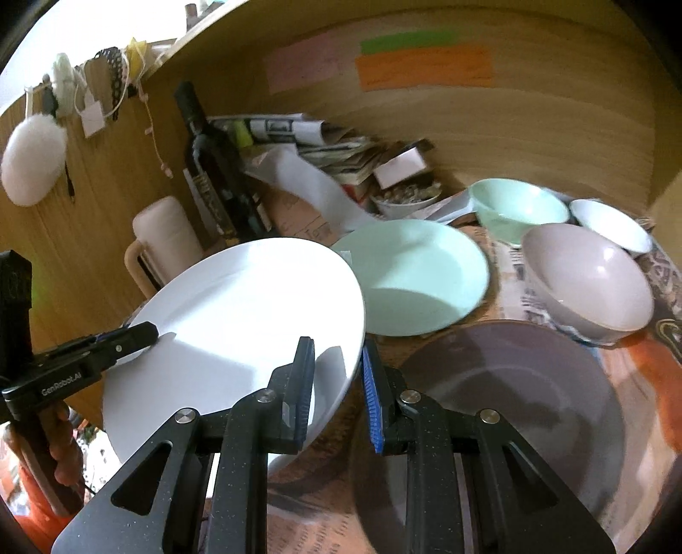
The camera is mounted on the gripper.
From the lens, the spot at pixel <122, 179> is about two hundred seventy-three millimetres away.
The distance between the lens and the spot at pixel <554, 262> is two hundred twelve millimetres.
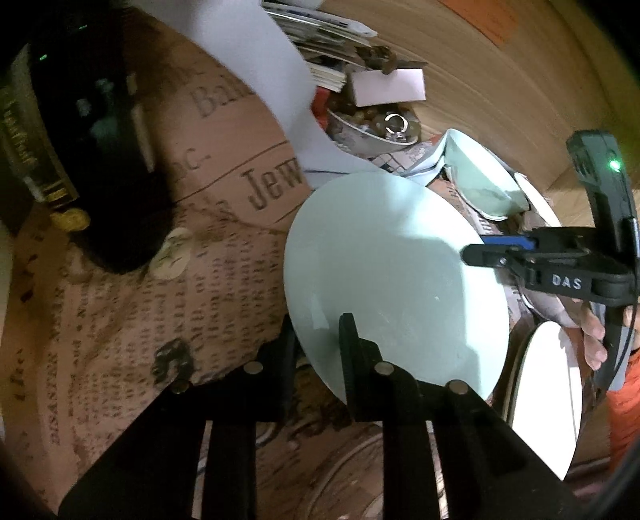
From the lens, the spot at pixel <472, 359> is about one hundred forty-four millimetres away.
The distance between the lens and the spot at pixel <211, 176> is one hundred twenty-five millimetres.
